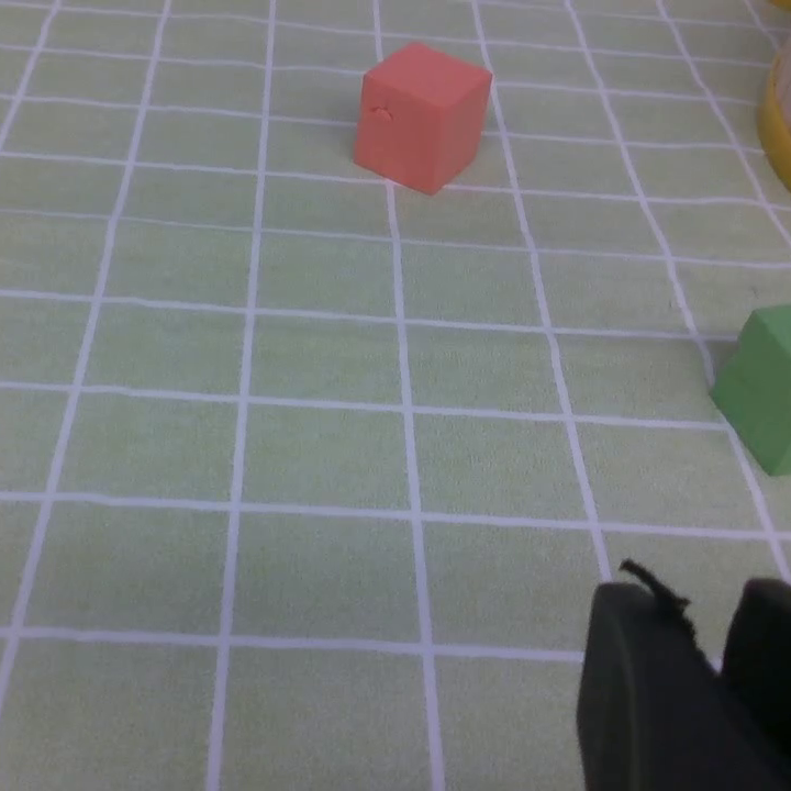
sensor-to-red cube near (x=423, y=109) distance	35 centimetres.
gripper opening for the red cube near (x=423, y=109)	5 centimetres.
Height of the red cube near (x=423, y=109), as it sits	4 centimetres.
